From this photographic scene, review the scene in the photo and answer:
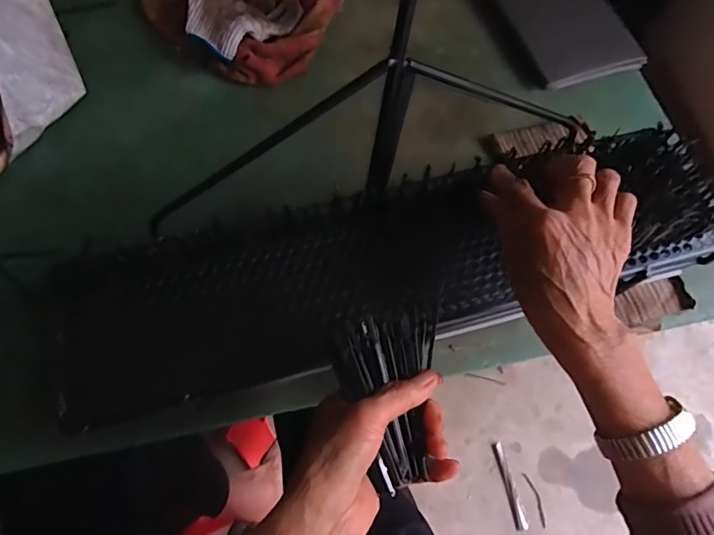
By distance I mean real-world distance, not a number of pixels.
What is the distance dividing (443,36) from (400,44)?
415mm

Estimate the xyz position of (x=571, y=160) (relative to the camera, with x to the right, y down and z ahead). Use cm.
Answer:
(16.0, -8.0, 36.2)

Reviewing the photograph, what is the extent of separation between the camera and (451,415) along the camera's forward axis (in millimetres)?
1048

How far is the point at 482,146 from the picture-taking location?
587mm

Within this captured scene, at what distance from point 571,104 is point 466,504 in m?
0.79

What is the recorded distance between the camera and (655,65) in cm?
139.1

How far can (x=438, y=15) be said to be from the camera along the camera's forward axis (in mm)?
673

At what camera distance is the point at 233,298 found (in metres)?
0.41

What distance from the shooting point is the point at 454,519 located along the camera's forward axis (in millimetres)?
966

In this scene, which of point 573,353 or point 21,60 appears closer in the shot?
point 573,353

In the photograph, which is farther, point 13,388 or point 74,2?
point 74,2

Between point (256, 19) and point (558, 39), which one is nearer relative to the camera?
point (256, 19)

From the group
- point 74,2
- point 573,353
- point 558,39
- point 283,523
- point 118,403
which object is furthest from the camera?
point 558,39

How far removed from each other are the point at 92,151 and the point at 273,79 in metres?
0.23

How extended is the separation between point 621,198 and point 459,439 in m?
0.79

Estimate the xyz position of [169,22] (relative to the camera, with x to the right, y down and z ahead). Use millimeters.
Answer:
(-251, -327, 614)

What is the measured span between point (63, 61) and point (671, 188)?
0.66 m

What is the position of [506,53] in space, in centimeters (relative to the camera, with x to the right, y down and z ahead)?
(20.3, -29.2, 65.4)

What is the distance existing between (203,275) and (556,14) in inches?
25.65

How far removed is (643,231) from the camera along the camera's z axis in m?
0.42

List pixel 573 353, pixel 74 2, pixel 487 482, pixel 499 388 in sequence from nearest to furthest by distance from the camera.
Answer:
pixel 573 353
pixel 74 2
pixel 487 482
pixel 499 388

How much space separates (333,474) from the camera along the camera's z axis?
27.4 cm

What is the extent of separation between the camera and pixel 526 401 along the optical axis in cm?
109.1
